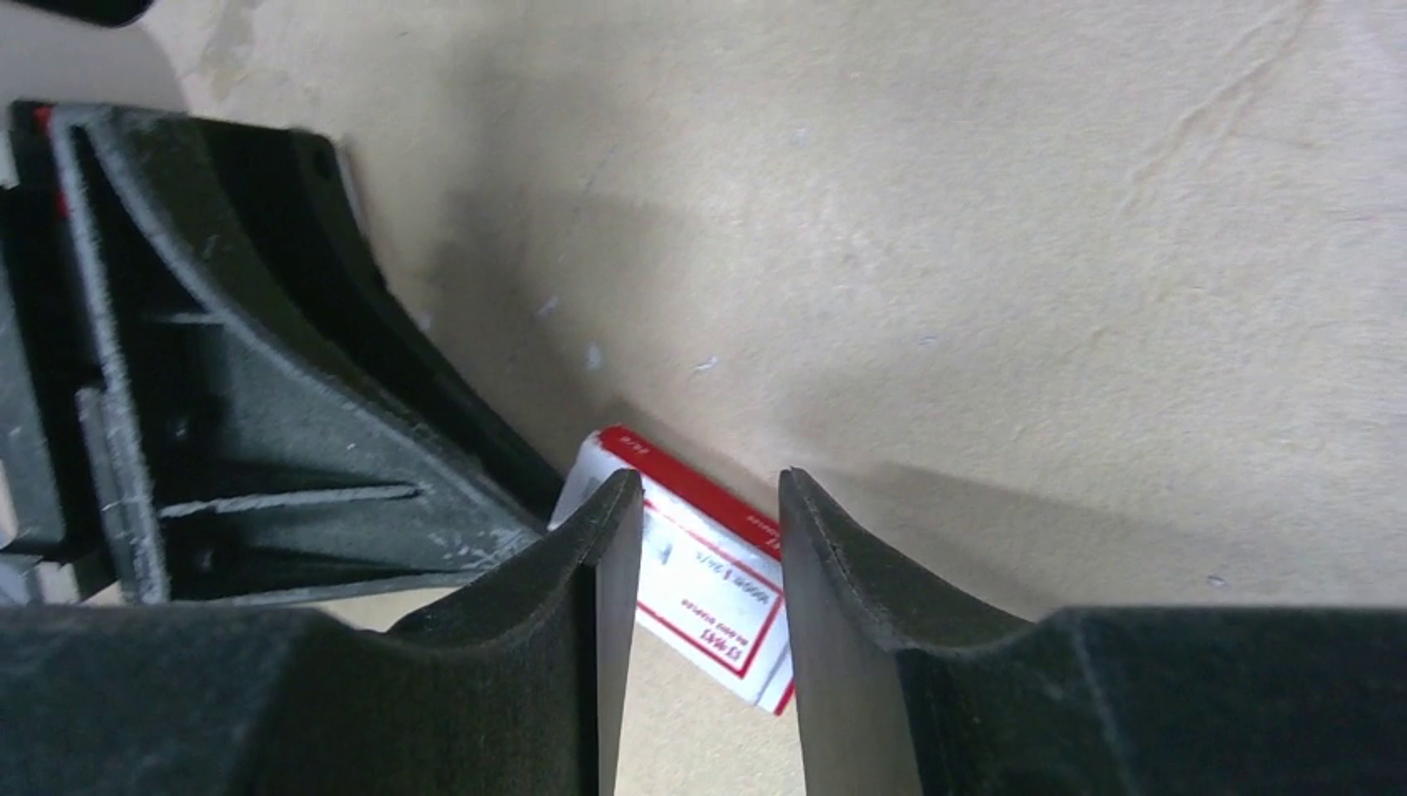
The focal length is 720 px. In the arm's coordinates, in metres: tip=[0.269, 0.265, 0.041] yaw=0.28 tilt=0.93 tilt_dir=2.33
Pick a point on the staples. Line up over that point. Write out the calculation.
Staples: at (714, 581)
Going straight down, the gripper lands at: (780, 460)
Gap right in the picture ~ -0.009 m
Gap up in the picture ~ -0.028 m
Picture right, in the arm's axes = (cos(yaw), sin(yaw)) = (cos(0.28), sin(0.28)) = (0.961, 0.276)
Picture up, in the arm's axes = (-sin(yaw), cos(yaw)) = (-0.276, 0.961)
Move = gap right * picture right + gap up * picture up = -0.009 * (0.961, 0.276) + (-0.028) * (-0.276, 0.961) = (-0.001, -0.029) m
New position = tip + move = (0.269, 0.265) + (-0.001, -0.029) = (0.268, 0.236) m
Length of the move = sqrt((-0.001)**2 + (-0.029)**2) = 0.029 m
Lined up before moving (within 0.02 m)? 0.029 >= 0.02, so no
